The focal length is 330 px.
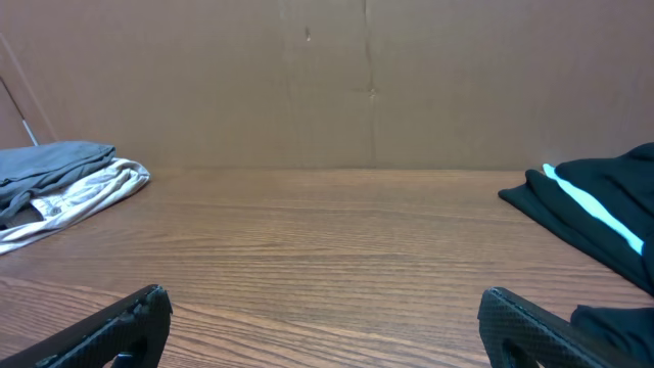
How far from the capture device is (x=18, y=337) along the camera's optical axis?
0.346 meters

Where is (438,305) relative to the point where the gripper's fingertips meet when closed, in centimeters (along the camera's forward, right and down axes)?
(23.0, 11.3, 8.6)

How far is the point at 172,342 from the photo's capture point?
0.318 meters

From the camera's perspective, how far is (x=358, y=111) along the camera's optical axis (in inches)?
23.80

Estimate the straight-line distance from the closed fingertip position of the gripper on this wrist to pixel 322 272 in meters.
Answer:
0.302

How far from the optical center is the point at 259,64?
60.7 centimetres

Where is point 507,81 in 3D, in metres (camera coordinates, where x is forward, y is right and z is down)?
(0.521, 0.291, -0.161)

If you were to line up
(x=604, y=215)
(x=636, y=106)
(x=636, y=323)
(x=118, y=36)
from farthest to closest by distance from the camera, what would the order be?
(x=118, y=36)
(x=636, y=106)
(x=604, y=215)
(x=636, y=323)

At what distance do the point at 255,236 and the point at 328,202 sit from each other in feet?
0.429

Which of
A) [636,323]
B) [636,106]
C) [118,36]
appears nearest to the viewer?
[636,323]

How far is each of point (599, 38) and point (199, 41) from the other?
64.4cm

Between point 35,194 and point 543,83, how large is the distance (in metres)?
0.835

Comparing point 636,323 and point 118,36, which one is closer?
point 636,323

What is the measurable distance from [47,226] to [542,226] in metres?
0.736

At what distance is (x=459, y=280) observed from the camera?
352 mm

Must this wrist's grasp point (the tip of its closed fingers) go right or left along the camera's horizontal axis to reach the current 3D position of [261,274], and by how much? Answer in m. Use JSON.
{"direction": "left", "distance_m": 0.075}

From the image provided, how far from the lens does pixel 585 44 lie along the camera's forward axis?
1.554ft

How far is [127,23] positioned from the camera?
0.635 metres

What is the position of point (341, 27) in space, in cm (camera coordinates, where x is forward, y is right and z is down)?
(54.5, 3.0, -25.7)

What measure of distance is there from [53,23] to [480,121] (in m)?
0.865

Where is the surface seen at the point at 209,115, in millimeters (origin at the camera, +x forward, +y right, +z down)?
(684, -236, -140)

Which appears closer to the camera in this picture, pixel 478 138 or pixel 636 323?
pixel 636 323

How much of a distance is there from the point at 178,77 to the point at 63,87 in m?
0.319

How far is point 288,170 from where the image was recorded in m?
0.684

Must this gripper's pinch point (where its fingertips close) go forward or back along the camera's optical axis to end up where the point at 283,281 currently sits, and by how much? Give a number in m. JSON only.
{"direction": "forward", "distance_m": 0.286}

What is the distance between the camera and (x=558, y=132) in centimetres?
53.6

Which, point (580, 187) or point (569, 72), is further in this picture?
point (569, 72)
